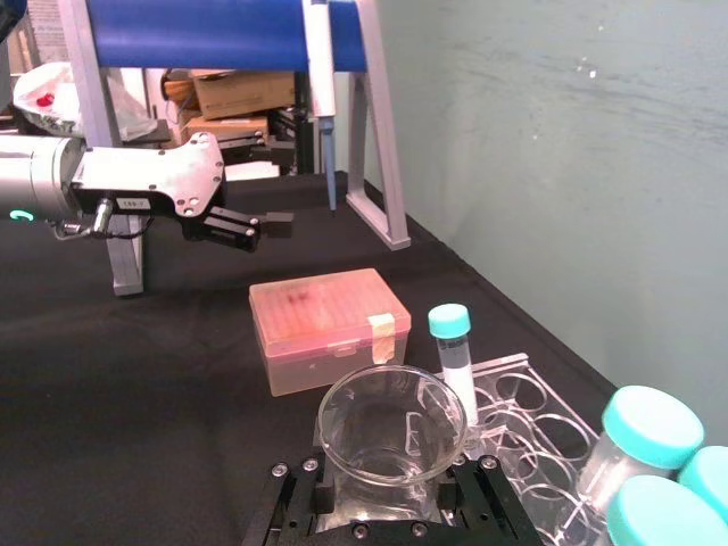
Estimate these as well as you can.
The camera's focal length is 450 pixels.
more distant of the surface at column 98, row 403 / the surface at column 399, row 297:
surface at column 399, row 297
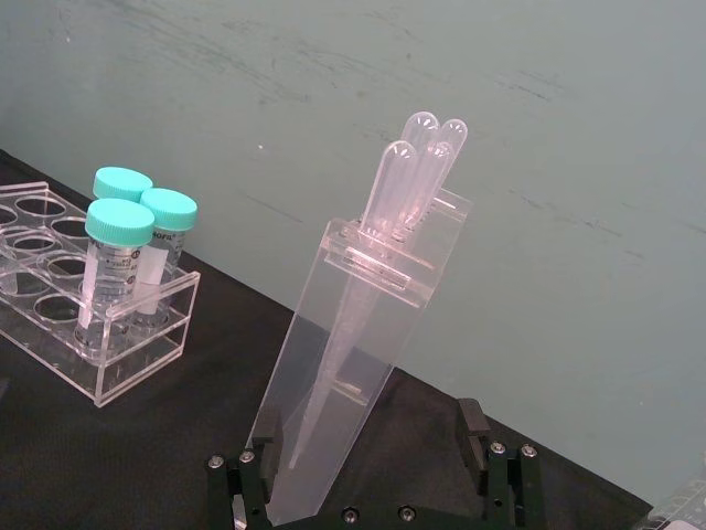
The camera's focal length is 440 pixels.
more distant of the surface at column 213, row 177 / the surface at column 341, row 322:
surface at column 213, row 177
